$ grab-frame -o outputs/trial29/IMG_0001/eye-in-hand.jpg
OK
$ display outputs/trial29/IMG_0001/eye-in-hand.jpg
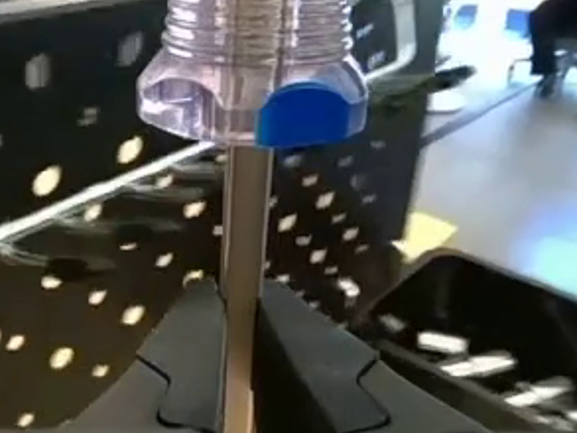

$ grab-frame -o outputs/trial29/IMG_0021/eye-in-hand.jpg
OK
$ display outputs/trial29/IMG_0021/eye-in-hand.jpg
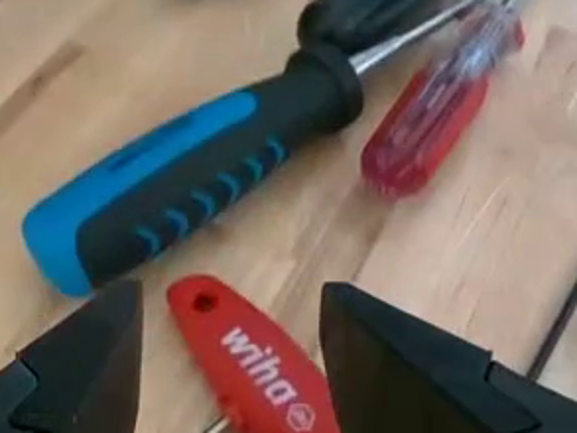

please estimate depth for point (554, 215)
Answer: 0.24 m
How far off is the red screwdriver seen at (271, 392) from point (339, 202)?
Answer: 0.08 m
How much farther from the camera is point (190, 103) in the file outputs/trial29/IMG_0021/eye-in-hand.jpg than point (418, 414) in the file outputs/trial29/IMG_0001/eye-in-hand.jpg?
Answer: 0.19 m
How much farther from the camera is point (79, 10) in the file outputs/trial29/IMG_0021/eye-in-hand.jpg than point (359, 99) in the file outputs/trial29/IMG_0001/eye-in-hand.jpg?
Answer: 0.19 m
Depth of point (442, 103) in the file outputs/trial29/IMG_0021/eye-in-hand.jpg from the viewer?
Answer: 0.24 m
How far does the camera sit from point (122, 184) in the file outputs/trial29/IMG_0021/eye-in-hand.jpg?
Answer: 0.19 m
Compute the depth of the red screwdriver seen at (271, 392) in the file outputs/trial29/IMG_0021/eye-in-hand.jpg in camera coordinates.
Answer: 0.18 m
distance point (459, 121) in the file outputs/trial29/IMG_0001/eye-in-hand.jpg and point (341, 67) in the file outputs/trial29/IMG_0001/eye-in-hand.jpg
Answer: 3.96 m
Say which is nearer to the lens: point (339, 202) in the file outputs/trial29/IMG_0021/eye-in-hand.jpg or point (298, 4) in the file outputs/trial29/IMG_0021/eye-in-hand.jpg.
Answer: point (339, 202) in the file outputs/trial29/IMG_0021/eye-in-hand.jpg
